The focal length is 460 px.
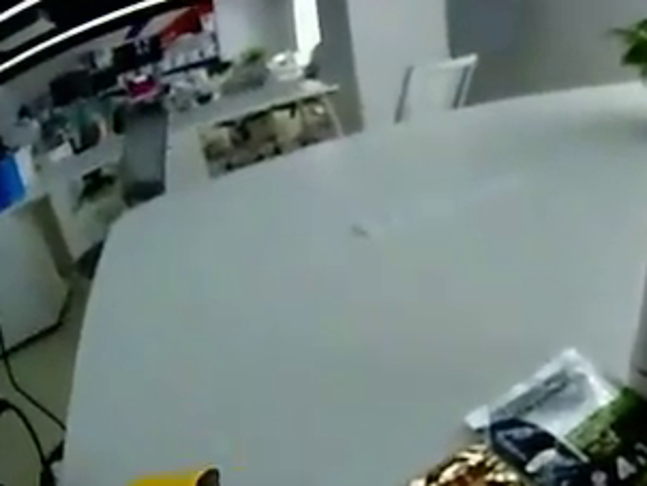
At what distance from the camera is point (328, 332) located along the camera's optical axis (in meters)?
0.458

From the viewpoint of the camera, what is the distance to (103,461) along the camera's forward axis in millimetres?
368

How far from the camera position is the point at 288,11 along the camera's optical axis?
562.7 centimetres

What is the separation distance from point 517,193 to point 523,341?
13.62 inches

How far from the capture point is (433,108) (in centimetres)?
139.9

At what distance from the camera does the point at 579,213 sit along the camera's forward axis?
55.3cm

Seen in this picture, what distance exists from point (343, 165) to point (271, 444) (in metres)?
0.697

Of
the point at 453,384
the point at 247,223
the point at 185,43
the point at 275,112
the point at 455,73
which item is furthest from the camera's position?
the point at 185,43

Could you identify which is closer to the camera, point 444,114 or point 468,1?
point 444,114

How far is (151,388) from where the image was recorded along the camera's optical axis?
44.9 cm

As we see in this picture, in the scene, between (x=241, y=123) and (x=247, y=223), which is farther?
(x=241, y=123)

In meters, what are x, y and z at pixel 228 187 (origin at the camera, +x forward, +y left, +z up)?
(1.023, 0.223, 0.126)

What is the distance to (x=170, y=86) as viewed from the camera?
4.654 m

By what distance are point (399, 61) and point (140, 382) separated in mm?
2660

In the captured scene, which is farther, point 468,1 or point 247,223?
point 468,1

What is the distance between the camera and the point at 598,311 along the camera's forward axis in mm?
369

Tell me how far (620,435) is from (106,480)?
435mm

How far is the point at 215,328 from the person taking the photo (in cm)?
52.0

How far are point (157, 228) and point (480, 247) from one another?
2.164 feet

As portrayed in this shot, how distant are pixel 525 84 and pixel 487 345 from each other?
113.09 inches

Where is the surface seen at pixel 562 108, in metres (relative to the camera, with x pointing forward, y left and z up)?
(1.113, -0.648, 0.399)

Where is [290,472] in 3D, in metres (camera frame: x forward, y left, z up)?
(0.314, 0.034, -0.170)

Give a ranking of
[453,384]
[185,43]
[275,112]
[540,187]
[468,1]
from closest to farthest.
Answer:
[453,384], [540,187], [468,1], [275,112], [185,43]
